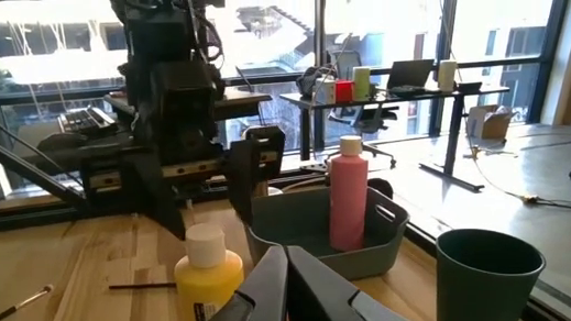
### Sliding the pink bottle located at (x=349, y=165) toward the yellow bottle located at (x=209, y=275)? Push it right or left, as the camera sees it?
left

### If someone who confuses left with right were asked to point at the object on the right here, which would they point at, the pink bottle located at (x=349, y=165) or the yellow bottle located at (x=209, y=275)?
the yellow bottle

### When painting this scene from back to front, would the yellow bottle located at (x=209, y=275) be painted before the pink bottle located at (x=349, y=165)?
no

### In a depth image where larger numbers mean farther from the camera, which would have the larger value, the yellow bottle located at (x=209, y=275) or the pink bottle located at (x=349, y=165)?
the pink bottle

